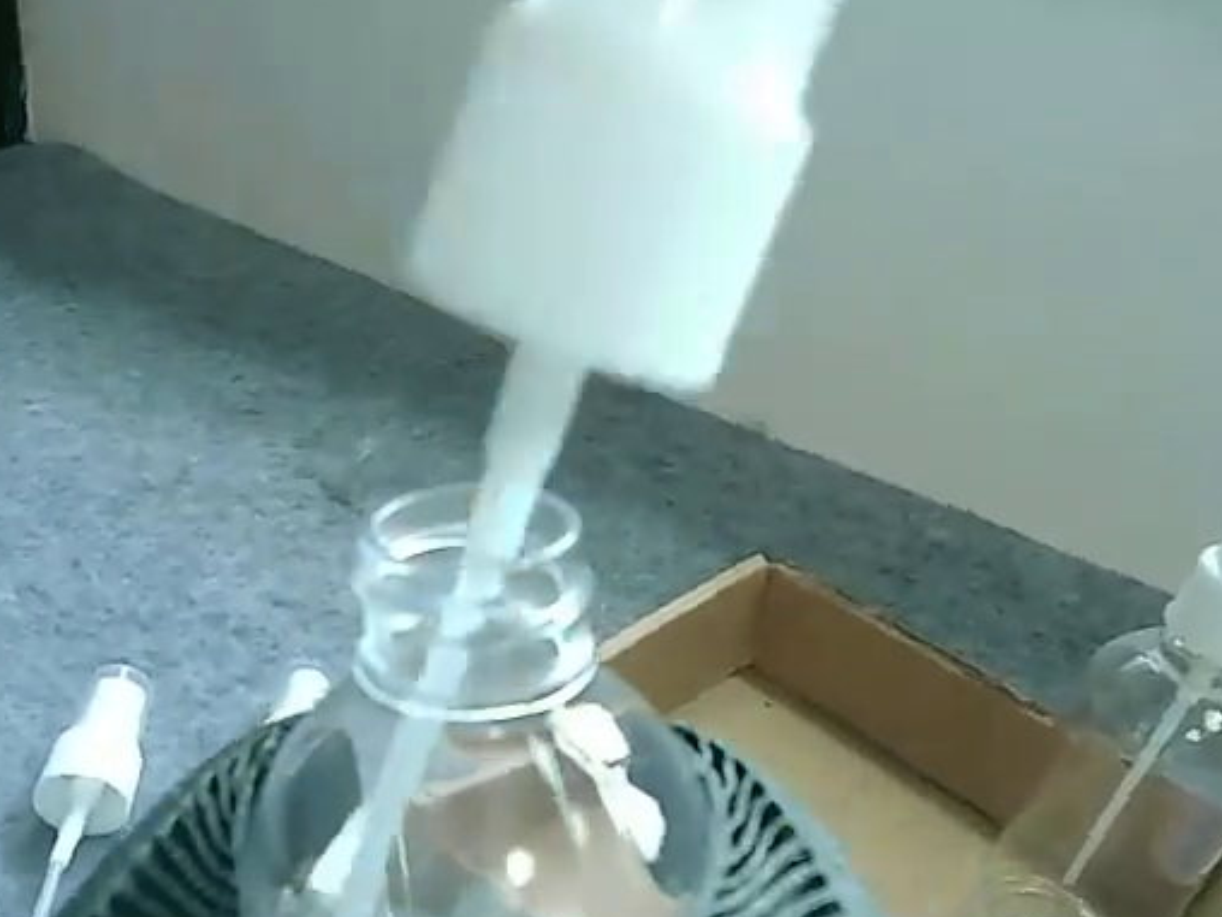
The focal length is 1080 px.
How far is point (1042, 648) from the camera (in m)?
0.389
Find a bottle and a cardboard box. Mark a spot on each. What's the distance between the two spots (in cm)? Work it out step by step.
Bottle: pixel (549, 858), depth ≈ 9.5 cm
Cardboard box: pixel (903, 749), depth ≈ 32.3 cm
Difference in the image plane ≈ 11.4 cm
Depth difference = 32.3 − 9.5 = 22.8 cm
Total distance = √(difference in the image plane² + depth difference²) = √(11.4² + 22.8²) = 25.5 cm
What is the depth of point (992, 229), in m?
0.420
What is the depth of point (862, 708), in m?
0.329
